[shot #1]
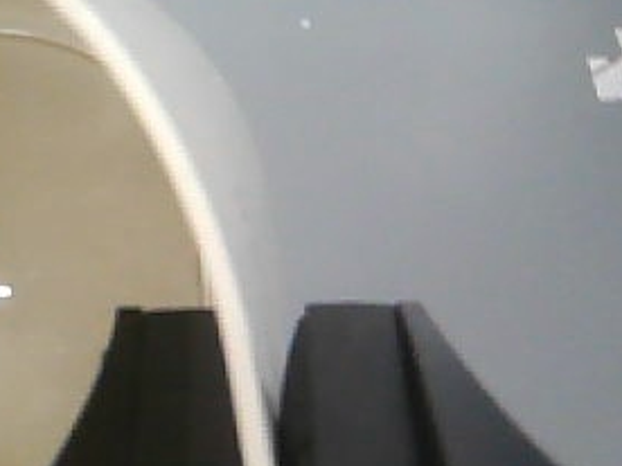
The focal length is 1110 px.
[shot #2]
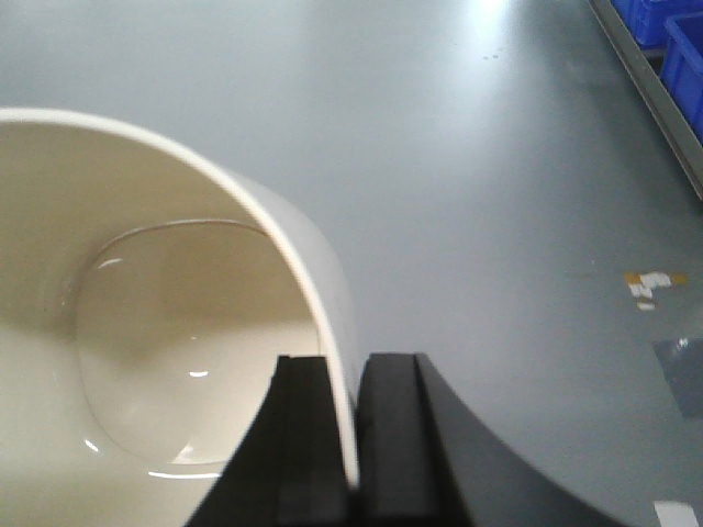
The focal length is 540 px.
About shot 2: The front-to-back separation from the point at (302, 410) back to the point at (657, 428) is 97.9 centimetres.
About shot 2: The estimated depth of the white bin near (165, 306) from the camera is 17.5 centimetres.
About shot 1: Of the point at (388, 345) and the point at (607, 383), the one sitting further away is the point at (607, 383).
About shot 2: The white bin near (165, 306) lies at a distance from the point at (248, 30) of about 215.3 centimetres.
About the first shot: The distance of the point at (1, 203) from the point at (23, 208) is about 0.4 centimetres.
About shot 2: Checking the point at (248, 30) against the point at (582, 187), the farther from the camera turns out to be the point at (248, 30).
